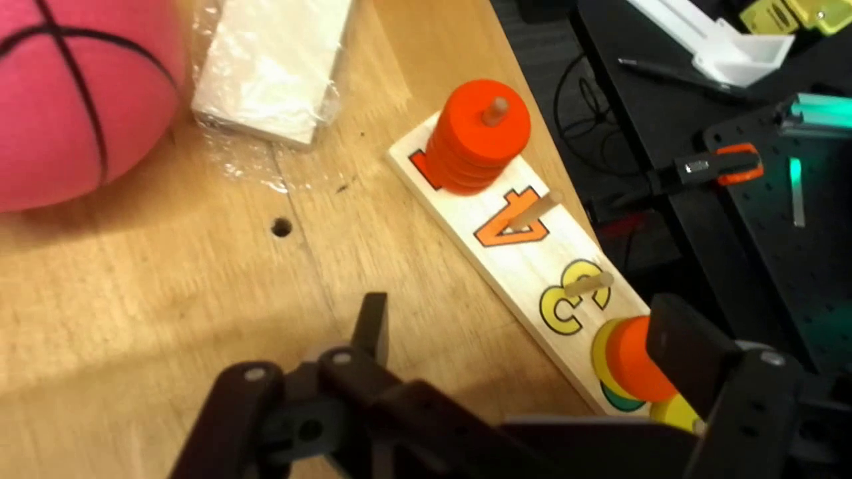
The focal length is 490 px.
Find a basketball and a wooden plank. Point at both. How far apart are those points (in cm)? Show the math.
Basketball: at (90, 50), depth: about 13.9 cm
Wooden plank: at (530, 260), depth: about 23.6 cm
Difference in the image plane: about 15.9 cm
Depth difference = 23.6 - 13.9 = 9.7 cm
Total distance = sqrt(difference in the image plane^2 + depth difference^2) = sqrt(15.9^2 + 9.7^2) = 18.6 cm
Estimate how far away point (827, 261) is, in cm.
38.7
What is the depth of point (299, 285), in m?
0.222
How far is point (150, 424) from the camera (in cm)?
19.7
